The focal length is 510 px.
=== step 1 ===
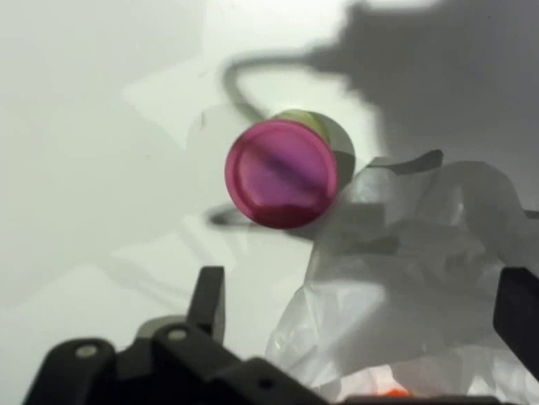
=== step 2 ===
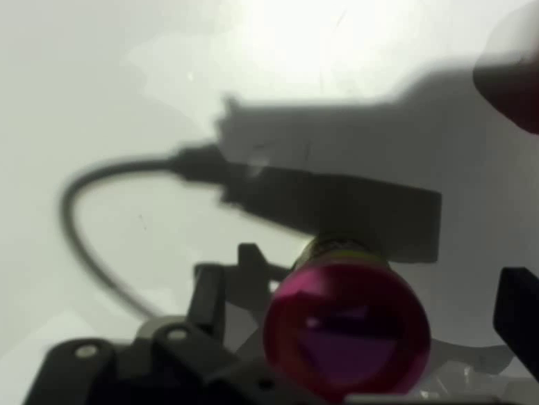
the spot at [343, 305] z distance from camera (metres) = 0.152
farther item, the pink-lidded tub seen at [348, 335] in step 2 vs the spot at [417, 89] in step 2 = spot at [417, 89] in step 2
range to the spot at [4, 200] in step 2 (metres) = 0.220
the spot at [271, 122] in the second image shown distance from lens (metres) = 0.196
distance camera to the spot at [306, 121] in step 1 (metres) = 0.246
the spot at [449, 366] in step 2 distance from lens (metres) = 0.211
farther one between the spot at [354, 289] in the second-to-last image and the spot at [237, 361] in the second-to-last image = spot at [354, 289] in the second-to-last image
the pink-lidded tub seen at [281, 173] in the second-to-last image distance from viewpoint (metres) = 0.229
